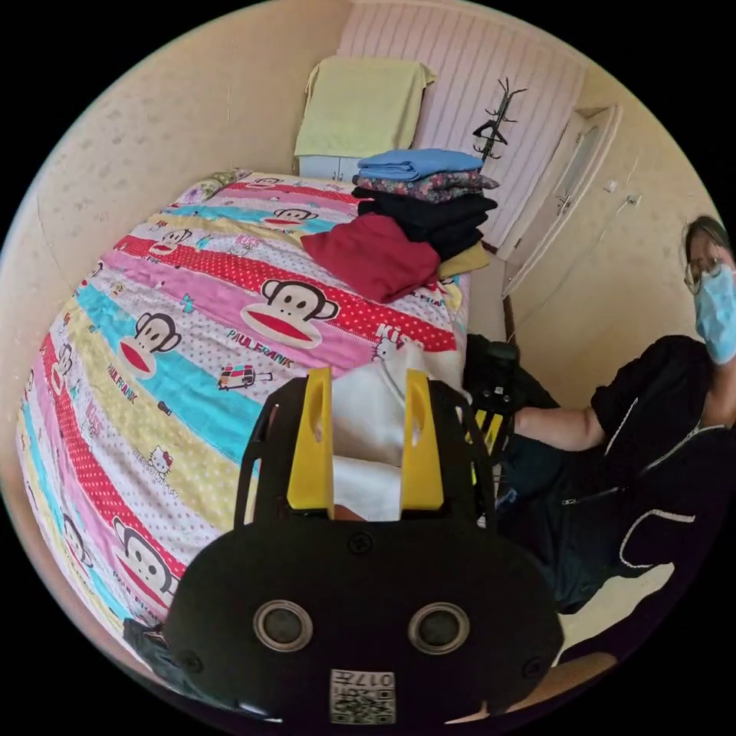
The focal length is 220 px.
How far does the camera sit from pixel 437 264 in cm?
51.3

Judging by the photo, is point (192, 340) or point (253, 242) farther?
point (253, 242)

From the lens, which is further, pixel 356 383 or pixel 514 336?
pixel 514 336

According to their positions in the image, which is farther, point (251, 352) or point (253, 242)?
point (253, 242)

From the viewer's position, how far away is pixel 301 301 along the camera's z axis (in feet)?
1.560

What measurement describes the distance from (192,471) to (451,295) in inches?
28.49

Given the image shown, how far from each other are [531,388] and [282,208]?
1.076 m

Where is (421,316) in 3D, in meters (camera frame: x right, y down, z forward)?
(0.121, -0.144, 0.505)

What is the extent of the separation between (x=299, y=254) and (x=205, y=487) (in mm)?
607

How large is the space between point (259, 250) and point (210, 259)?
0.165 m

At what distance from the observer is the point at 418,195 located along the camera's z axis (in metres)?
0.414

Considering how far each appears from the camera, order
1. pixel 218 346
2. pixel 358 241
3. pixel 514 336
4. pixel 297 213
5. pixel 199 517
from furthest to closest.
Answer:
pixel 514 336 > pixel 297 213 > pixel 358 241 > pixel 218 346 > pixel 199 517

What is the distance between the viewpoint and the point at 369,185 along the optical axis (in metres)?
0.481

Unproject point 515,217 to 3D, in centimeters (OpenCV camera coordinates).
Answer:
(148.5, -162.9, 156.6)

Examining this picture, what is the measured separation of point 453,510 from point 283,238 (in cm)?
77.1

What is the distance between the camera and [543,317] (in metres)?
1.031

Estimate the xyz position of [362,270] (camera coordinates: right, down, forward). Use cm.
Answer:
(-2.2, -25.5, 48.7)

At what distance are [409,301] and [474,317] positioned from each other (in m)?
1.119

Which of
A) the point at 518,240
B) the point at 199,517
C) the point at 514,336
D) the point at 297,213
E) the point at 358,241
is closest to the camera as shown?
the point at 199,517

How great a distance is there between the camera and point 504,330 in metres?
1.409

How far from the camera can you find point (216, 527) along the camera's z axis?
23.7 cm

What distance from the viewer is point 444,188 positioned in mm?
394

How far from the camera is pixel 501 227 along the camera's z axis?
67.72 inches
